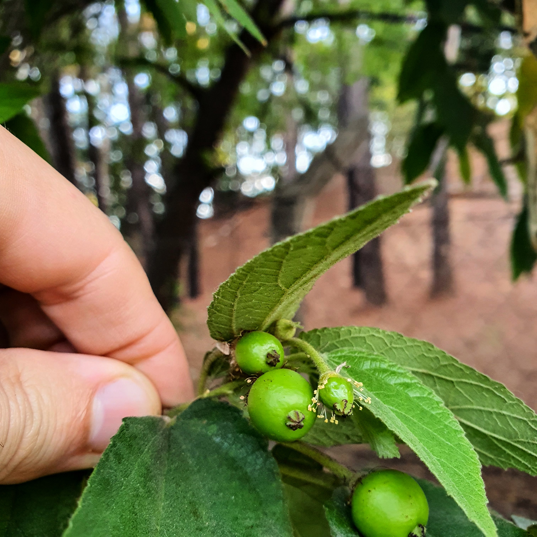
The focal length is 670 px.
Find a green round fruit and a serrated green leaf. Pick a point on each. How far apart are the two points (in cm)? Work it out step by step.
Green round fruit: pixel (281, 405), depth ≈ 13.9 cm
Serrated green leaf: pixel (299, 267), depth ≈ 13.5 cm
Difference in the image plane ≈ 2.9 cm
Depth difference = 13.9 − 13.5 = 0.4 cm
Straight-line distance = √(difference in the image plane² + depth difference²) = √(2.9² + 0.4²) = 2.9 cm
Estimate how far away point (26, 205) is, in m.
0.17
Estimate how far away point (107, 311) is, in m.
0.19
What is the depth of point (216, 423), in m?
0.16
